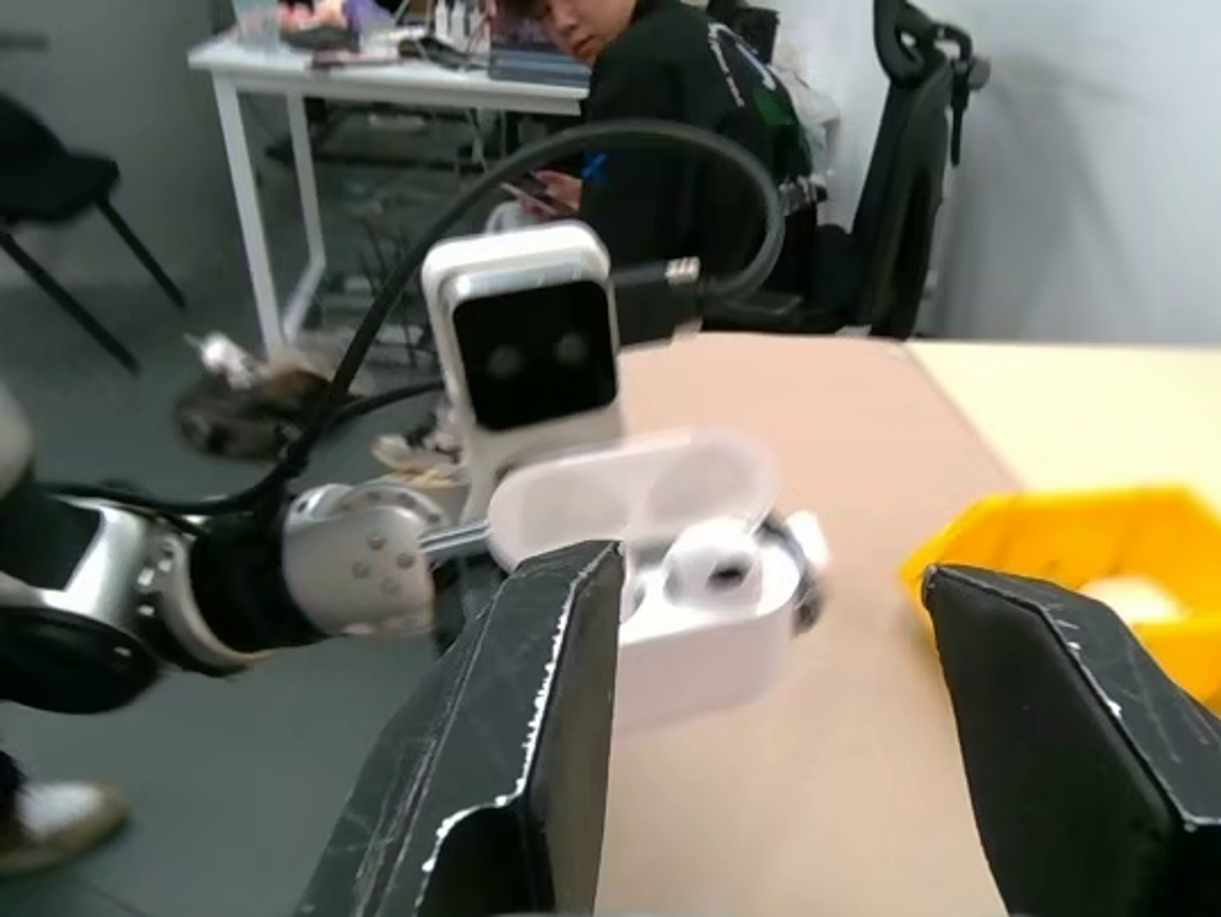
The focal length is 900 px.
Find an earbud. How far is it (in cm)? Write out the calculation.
Pixel: (713, 559)
Edges: (665, 566), (760, 561)
Size in pixels = √((760 − 665)² + (566 − 561)²) = 95 px
True size ≈ 1.6 cm
Distance = focal length × true size / size in pixels = 900 × 1.6 / 95 = 15.2 cm
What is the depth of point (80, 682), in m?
0.31
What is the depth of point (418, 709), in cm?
6.5
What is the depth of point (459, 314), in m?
0.21
